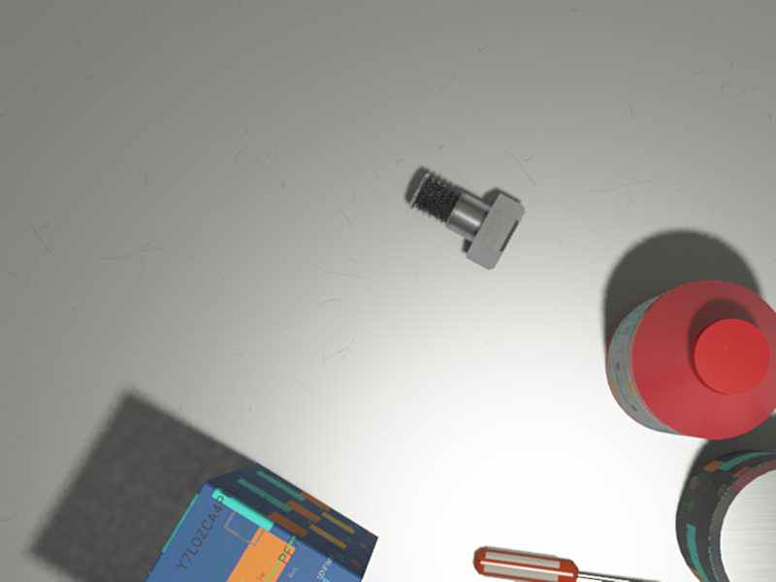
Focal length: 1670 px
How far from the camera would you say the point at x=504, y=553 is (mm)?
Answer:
812 mm.
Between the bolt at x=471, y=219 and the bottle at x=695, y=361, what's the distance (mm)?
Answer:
176 mm.
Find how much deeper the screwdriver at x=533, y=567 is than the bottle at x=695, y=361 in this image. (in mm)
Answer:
142 mm.
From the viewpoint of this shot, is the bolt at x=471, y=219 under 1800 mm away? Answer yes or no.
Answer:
Yes.
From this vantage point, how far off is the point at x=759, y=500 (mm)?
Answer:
713 mm.
